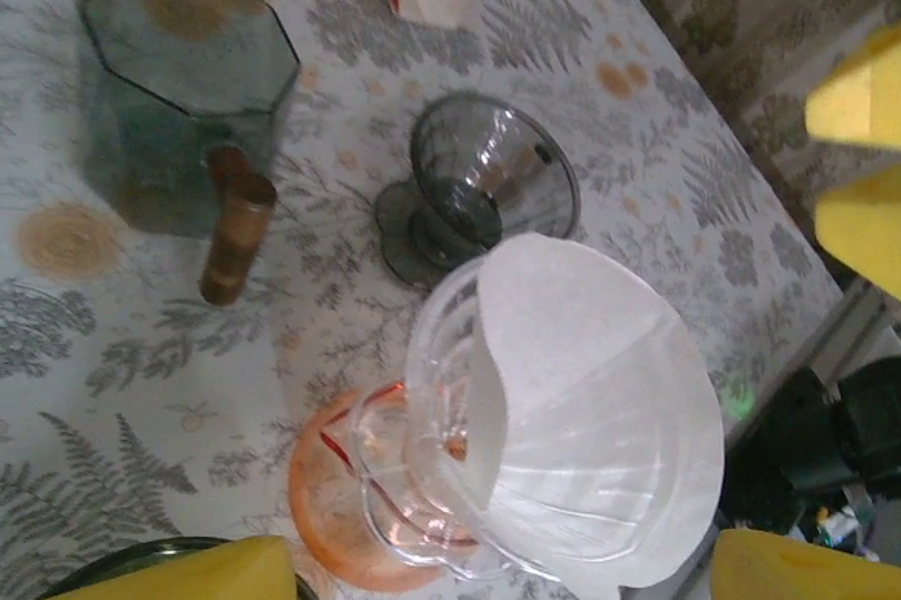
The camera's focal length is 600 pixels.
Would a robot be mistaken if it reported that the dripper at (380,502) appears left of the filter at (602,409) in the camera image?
No.
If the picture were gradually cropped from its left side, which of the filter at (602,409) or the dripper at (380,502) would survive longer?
The filter.
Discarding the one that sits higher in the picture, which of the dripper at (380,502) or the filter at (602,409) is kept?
The dripper.
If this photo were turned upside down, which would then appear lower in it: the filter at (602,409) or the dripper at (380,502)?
The filter.
